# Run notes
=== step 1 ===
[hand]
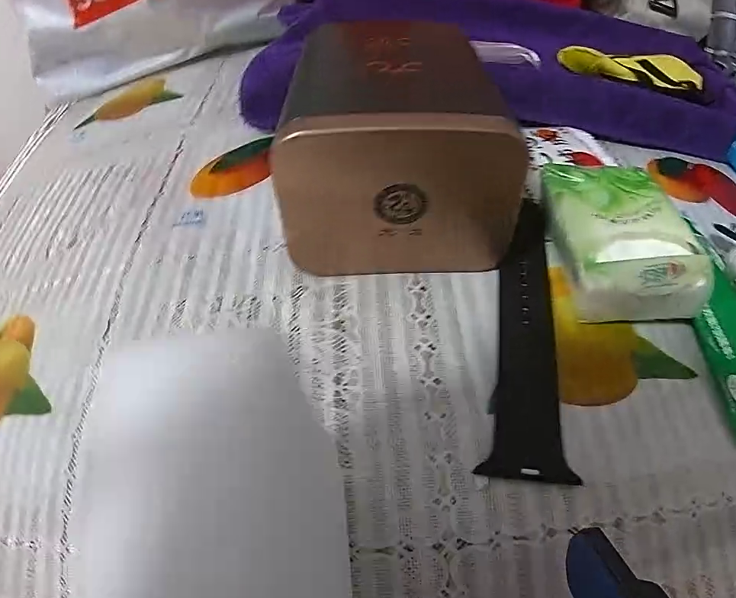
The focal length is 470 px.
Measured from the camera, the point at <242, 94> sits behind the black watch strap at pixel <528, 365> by 88 mm.
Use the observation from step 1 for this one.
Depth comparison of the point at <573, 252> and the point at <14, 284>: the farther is the point at <14, 284>.
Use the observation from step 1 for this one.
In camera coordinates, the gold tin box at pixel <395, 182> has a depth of 147 mm.
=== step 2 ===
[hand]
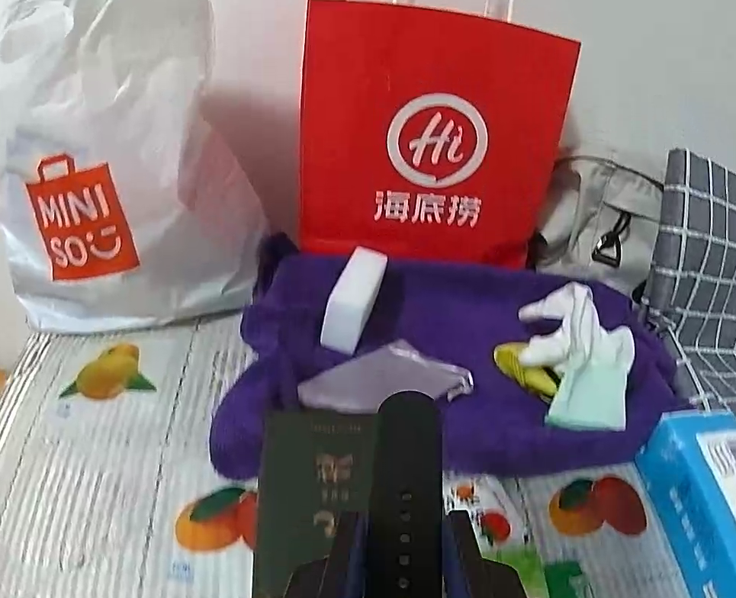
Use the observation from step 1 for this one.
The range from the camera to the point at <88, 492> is 125 mm.
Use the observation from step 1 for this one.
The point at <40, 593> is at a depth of 102 mm.
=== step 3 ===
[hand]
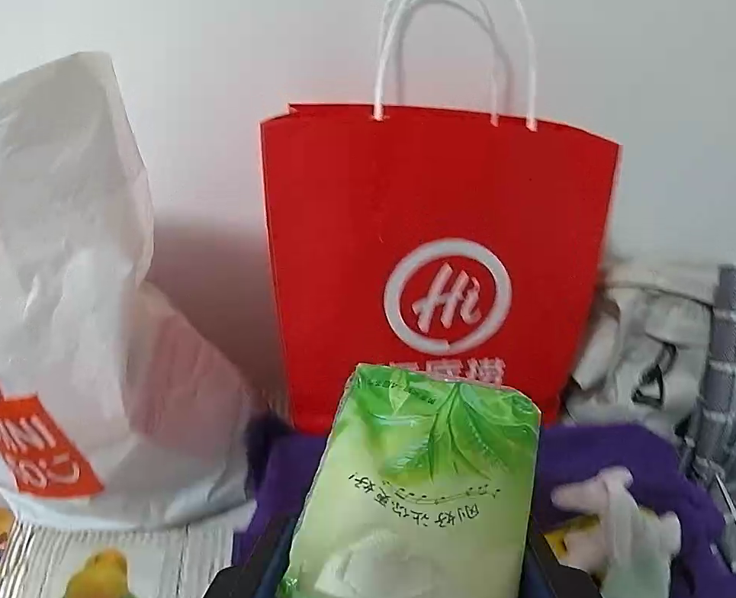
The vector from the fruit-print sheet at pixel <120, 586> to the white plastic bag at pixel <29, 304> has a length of 216 mm.
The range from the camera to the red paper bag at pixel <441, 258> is 294 mm.
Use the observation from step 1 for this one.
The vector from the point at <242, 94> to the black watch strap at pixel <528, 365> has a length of 202 mm.
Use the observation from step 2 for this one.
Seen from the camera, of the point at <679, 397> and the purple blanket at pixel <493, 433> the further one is the point at <679, 397>.
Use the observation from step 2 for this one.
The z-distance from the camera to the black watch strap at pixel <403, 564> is 102 mm.
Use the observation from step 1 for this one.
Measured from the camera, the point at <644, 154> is 241 mm away.
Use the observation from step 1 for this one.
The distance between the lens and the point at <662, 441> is 128 mm.
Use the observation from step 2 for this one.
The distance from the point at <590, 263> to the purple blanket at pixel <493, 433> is 268 mm.
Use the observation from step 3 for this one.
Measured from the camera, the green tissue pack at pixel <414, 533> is 92 mm away.
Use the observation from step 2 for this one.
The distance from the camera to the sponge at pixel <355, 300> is 354 mm.
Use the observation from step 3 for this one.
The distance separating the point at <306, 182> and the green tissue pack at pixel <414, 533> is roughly 217 mm.
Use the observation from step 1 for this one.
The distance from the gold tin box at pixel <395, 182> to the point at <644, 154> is 190 mm.
